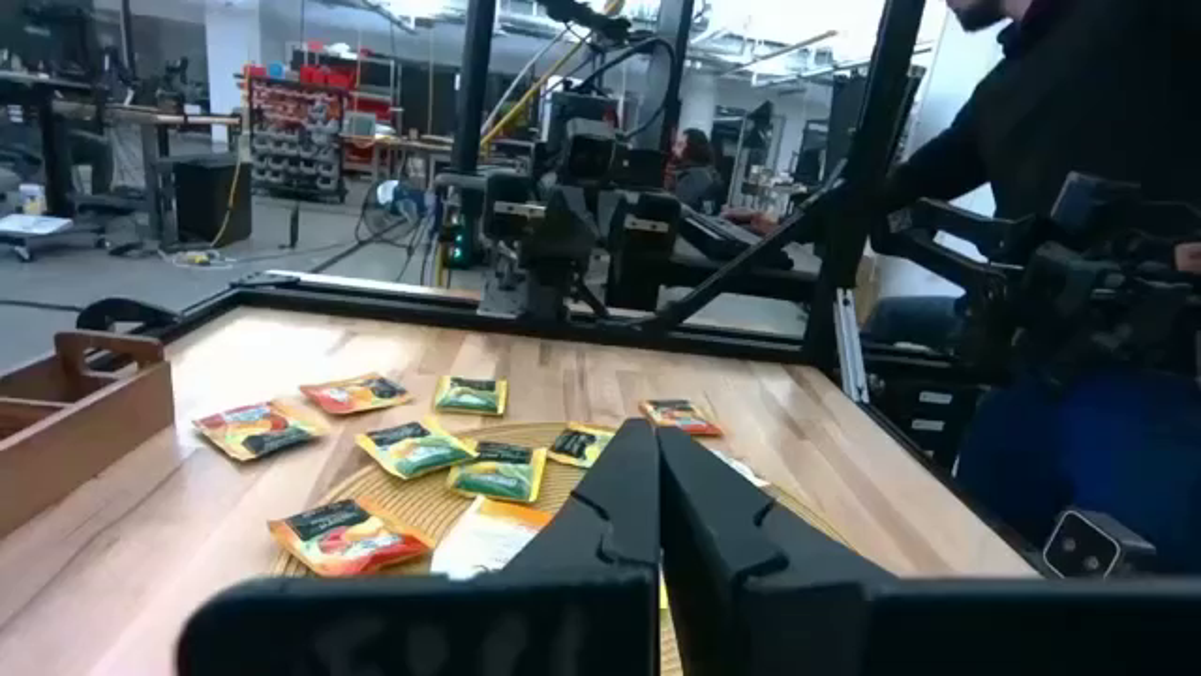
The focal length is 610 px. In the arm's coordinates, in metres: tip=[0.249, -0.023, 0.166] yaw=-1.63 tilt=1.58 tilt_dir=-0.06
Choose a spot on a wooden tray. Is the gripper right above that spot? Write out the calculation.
Wooden tray: at (81, 414)
Going straight down, the gripper lands: below the image
Error right in the image ≈ -0.323 m
Error up in the image ≈ 0.245 m
Image right, in the arm's axes = (cos(yaw), sin(yaw)) = (cos(-1.63), sin(-1.63)) = (-0.059, -0.998)
Image up, in the arm's axes = (-sin(yaw), cos(yaw)) = (0.998, -0.059)
Move = error right × image right + error up × image up = -0.323 × (-0.059, -0.998) + 0.245 × (0.998, -0.059) = (0.264, 0.308) m
New position = tip + move = (0.249, -0.023) + (0.264, 0.308) = (0.513, 0.285) m
Length of the move = √(0.264² + 0.308²) = 0.406 m
Lined up (within 0.02 m)? 0.406 ≥ 0.02, so no
